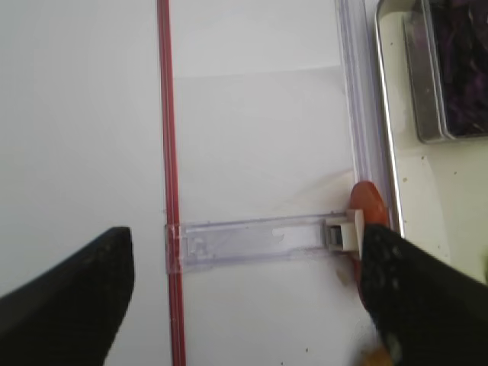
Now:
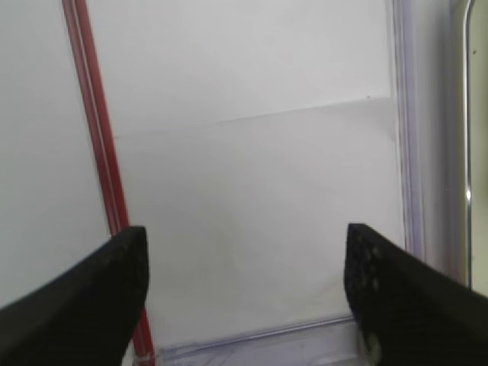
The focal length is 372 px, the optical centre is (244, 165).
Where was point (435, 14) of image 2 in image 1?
[365, 22]
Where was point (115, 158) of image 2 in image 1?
[171, 91]
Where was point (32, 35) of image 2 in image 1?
[136, 21]
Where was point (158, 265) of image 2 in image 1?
[188, 162]
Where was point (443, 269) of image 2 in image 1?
[384, 184]
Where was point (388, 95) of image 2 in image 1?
[338, 65]
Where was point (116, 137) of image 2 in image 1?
[173, 78]
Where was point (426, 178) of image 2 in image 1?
[367, 119]
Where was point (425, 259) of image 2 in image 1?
[371, 176]
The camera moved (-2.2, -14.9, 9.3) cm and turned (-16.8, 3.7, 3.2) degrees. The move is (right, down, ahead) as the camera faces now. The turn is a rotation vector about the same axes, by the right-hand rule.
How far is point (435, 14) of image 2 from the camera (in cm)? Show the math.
Same point in image 1: (365, 22)
Lens distortion: small
Without the rotation = (365, 22) rotated by (16.8, -3.7, -3.2) degrees = (345, -127)
Parallax in y = -127 - 14 = -141 px
Pixels from centre = -127 - 165 = -292 px
Depth = (focal length * move down - pixels from centre * move ahead) / parallax = (372 * (-14.9) - (-292) * 9.3) / (-141) = (-5542.8 - (-2715.6)) / (-141) = -2827.2 / (-141) = 20.1 cm
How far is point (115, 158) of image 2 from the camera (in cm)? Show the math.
Same point in image 1: (171, 91)
Lens distortion: small
Without the rotation = (171, 91) rotated by (16.8, -3.7, -3.2) degrees = (128, -30)
Parallax in y = -30 - 158 = -188 px
Pixels from centre = -30 - 165 = -195 px
Depth = (focal length * move down - pixels from centre * move ahead) / parallax = (372 * (-14.9) - (-195) * 9.3) / (-188) = (-5542.8 - (-1813.5)) / (-188) = -3729.3 / (-188) = 19.8 cm
